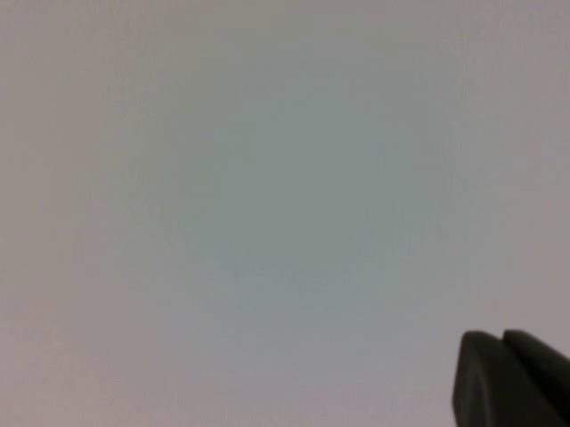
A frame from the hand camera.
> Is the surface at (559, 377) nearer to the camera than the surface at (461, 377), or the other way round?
the surface at (559, 377)
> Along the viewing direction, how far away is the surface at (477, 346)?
10.6 cm
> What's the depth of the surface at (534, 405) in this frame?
8.5 cm
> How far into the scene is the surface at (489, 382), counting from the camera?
9.2 cm
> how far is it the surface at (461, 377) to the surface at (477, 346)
1.2 cm
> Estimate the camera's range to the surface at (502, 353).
10.1 cm
